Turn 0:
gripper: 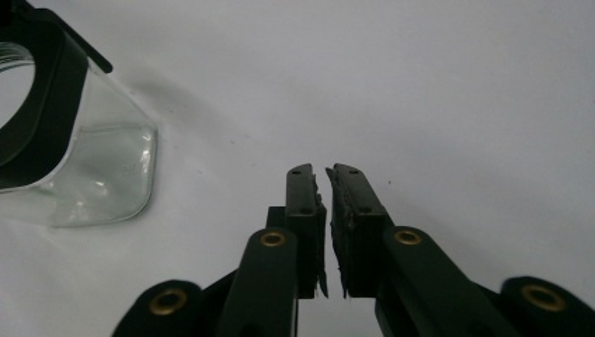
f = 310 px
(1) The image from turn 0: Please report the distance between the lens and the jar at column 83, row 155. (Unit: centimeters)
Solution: around 20.5 cm
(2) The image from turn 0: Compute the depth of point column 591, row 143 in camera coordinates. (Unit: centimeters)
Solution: around 17.3 cm
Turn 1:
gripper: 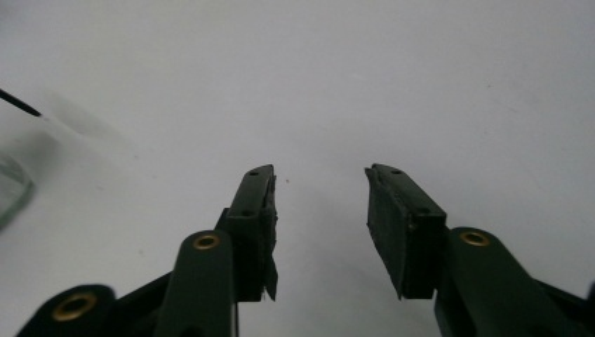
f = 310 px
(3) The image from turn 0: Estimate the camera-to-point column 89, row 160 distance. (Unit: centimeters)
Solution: around 20.3 cm
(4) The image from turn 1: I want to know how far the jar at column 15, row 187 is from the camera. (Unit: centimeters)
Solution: around 19.2 cm
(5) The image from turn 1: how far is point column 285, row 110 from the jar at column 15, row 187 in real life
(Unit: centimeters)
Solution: around 17.7 cm
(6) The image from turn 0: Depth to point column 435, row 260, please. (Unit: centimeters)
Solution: around 6.1 cm
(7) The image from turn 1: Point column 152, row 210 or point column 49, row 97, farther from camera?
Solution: point column 49, row 97
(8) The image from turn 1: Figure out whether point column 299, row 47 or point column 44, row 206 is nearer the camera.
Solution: point column 44, row 206
